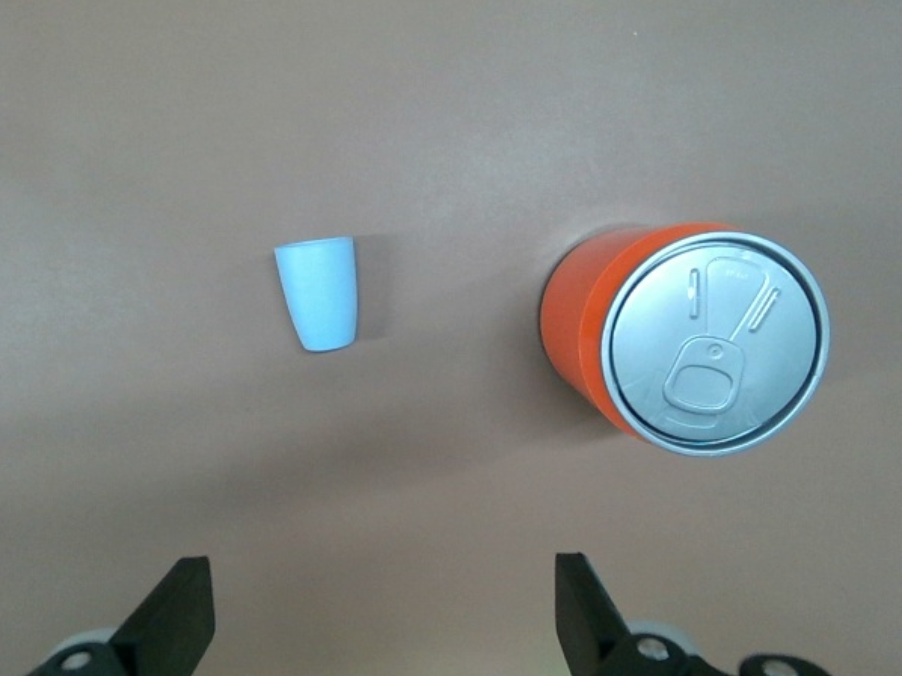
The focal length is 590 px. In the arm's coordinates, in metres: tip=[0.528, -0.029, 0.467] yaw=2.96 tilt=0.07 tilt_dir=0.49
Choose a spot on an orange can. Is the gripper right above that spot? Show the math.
Orange can: at (688, 329)
Spot straight below the gripper: (431, 337)
Offset right in the image: about 0.194 m
Offset up in the image: about 0.030 m
Image right, in the arm's axes = (cos(yaw), sin(yaw)) = (cos(2.96), sin(2.96)) = (-0.984, 0.181)
Image up, in the arm's axes = (-sin(yaw), cos(yaw)) = (-0.181, -0.984)
Move = offset right * image right + offset up * image up = 0.194 * (-0.984, 0.181) + 0.030 * (-0.181, -0.984) = (-0.196, 0.006) m
New position = tip + move = (0.528, -0.029) + (-0.196, 0.006) = (0.332, -0.023) m
Distance to move = sqrt((-0.196)^2 + 0.006^2) = 0.196 m
Lined up (within 0.02 m)? 0.196 >= 0.02, so no
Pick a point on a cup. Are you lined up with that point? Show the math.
Cup: at (317, 269)
Spot straight below the gripper: (431, 337)
Offset right in the image: about -0.105 m
Offset up in the image: about 0.075 m
Image right, in the arm's axes = (cos(yaw), sin(yaw)) = (cos(2.96), sin(2.96)) = (-0.984, 0.181)
Image up, in the arm's axes = (-sin(yaw), cos(yaw)) = (-0.181, -0.984)
Move = offset right * image right + offset up * image up = -0.105 * (-0.984, 0.181) + 0.075 * (-0.181, -0.984) = (0.090, -0.093) m
New position = tip + move = (0.528, -0.029) + (0.090, -0.093) = (0.618, -0.122) m
Distance to move = sqrt(0.090^2 + (-0.093)^2) = 0.129 m
Lined up (within 0.02 m)? 0.129 >= 0.02, so no
